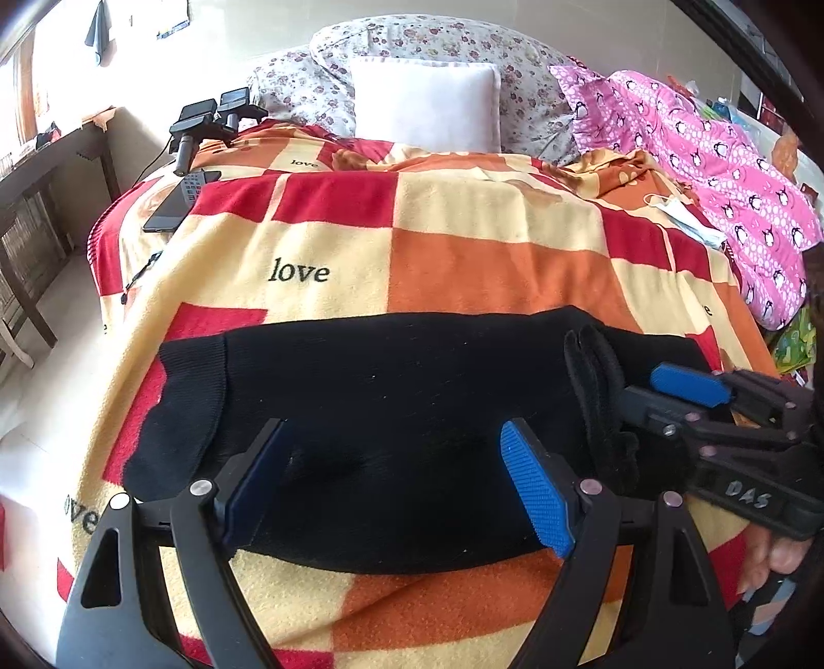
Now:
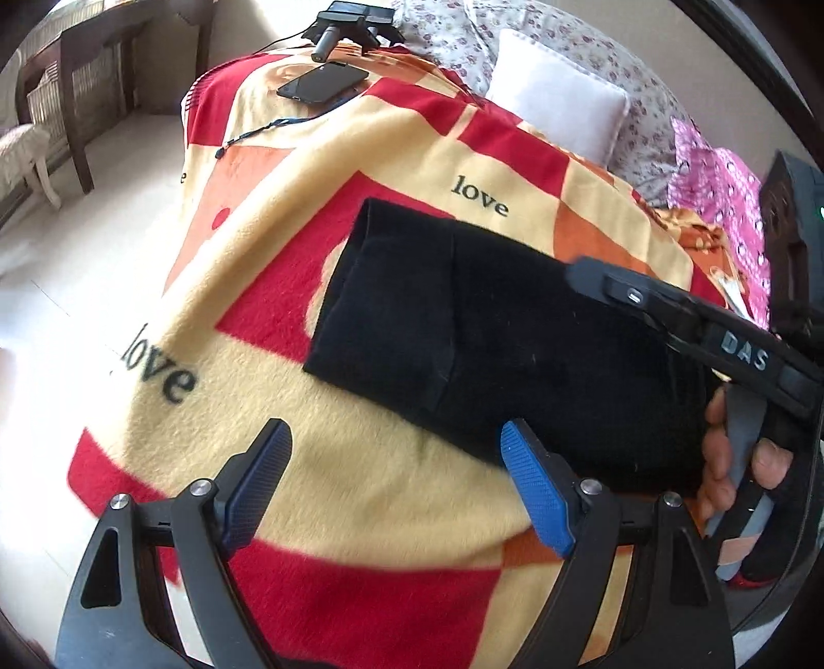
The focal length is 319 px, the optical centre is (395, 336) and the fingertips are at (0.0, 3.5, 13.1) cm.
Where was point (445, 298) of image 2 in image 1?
[211, 422]
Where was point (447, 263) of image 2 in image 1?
[221, 384]
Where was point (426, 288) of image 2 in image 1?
[195, 419]
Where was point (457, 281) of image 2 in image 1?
[229, 398]
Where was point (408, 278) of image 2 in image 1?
[183, 413]
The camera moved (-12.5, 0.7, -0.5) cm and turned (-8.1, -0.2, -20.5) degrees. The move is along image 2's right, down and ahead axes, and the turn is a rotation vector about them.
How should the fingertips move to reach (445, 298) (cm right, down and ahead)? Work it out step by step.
Match in image 1: (211, 422)
Lens distortion: too large to triangulate
Depth ≈ 14.9 cm
Right of the camera = (x - centre x) × depth / focal length = (445 - 395) × 14.9 / 319 = 2.3 cm
Down from the camera = (y - centre y) × depth / focal length = (298 - 336) × 14.9 / 319 = -1.8 cm
From the fingertips = (right, down, depth) - fingertips = (2.3, -1.8, 14.9) - (0.0, 3.5, 13.1) = (2.3, -5.3, 1.8) cm
Would the fingertips close on that exact spot? no
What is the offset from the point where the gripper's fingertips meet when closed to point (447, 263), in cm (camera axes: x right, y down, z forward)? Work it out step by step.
Match in image 1: (221, 384)
Lens distortion: too large to triangulate
Depth ≈ 16.4 cm
Right of the camera = (x - centre x) × depth / focal length = (447 - 395) × 16.4 / 319 = 2.7 cm
Down from the camera = (y - centre y) × depth / focal length = (263 - 336) × 16.4 / 319 = -3.8 cm
From the fingertips = (right, down, depth) - fingertips = (2.7, -3.8, 16.4) - (0.0, 3.5, 13.1) = (2.7, -7.3, 3.3) cm
Would the fingertips close on that exact spot? no
